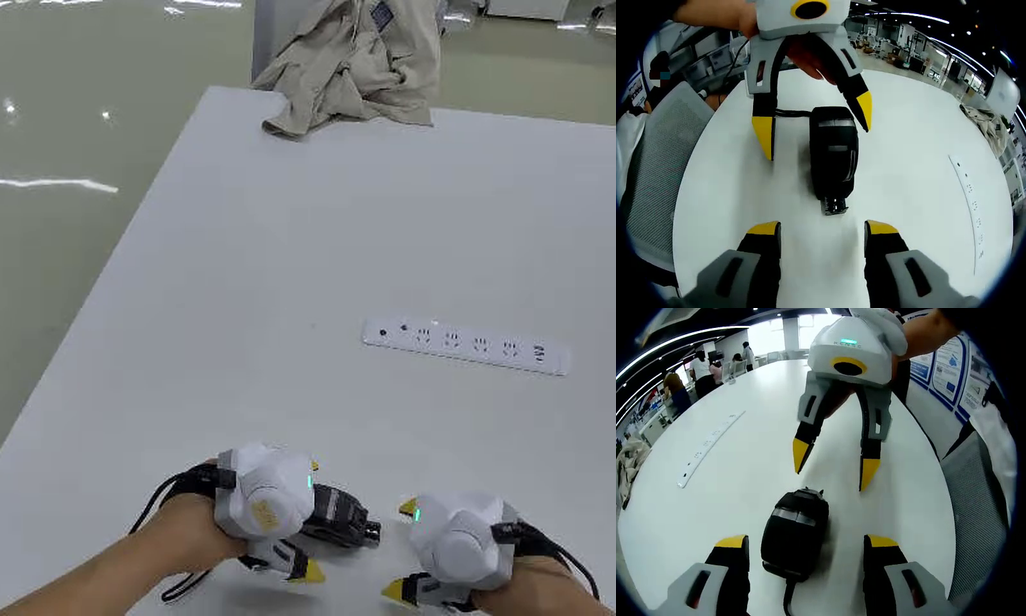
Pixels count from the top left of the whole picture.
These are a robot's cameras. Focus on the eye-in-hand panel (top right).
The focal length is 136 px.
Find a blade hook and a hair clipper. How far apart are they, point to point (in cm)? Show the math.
Blade hook: pixel (834, 205), depth ≈ 14.0 cm
Hair clipper: pixel (834, 158), depth ≈ 11.4 cm
Difference in the image plane ≈ 5.1 cm
Depth difference = 14.0 - 11.4 = 2.6 cm
Distance = √(difference in the image plane² + depth difference²) = √(5.1² + 2.6²) = 5.7 cm
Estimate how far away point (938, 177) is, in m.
0.177
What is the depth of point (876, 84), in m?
0.360
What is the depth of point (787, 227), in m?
0.140
